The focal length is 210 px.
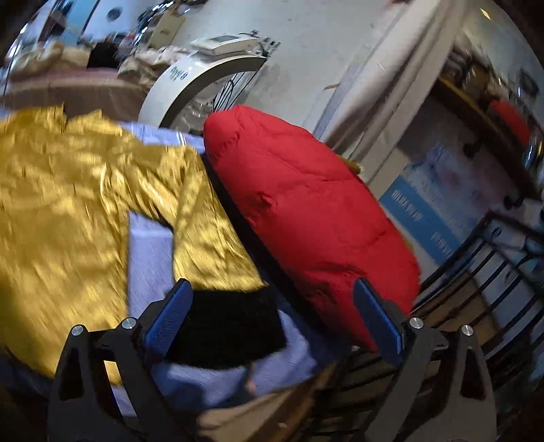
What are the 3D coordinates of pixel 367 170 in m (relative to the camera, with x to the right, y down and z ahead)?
(0.359, -0.181, 0.695)

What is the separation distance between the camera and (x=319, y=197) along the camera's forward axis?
308 mm

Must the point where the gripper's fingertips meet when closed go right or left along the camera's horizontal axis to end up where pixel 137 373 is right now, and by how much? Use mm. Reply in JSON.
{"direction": "left", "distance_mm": 44}

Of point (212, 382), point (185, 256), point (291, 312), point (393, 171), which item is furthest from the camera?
point (393, 171)

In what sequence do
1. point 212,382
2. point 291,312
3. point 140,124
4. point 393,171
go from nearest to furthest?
point 212,382 < point 291,312 < point 140,124 < point 393,171

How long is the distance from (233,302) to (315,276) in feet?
0.37

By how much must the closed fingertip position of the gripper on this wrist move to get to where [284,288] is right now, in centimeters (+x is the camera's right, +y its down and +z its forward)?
(2.4, 8.0, 21.0)

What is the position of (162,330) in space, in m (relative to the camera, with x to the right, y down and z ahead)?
(-0.048, 0.049, 0.074)

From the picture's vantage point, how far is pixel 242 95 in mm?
1178

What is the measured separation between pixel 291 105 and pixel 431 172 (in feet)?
2.55

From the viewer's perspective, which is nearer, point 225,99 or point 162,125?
point 162,125

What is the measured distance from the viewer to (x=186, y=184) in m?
0.31

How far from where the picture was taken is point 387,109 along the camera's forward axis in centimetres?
54.3

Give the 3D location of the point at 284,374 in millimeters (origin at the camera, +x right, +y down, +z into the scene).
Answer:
(21, 224, 242)

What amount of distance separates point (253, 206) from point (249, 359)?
22.1cm

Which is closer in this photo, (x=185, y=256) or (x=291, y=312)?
(x=185, y=256)

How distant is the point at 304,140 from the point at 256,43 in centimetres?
88.9

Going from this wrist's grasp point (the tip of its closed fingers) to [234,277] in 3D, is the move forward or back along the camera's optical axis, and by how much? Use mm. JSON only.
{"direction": "forward", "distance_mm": 138}

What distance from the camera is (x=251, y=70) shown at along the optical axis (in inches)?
36.48

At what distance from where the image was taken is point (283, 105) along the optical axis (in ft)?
3.40

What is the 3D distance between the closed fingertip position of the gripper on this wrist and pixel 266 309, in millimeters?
157

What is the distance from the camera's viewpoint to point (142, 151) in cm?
32.3

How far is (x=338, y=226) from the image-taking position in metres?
0.28

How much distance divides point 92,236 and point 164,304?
20.7cm

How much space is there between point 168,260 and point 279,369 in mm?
219

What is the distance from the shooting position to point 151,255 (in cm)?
25.0
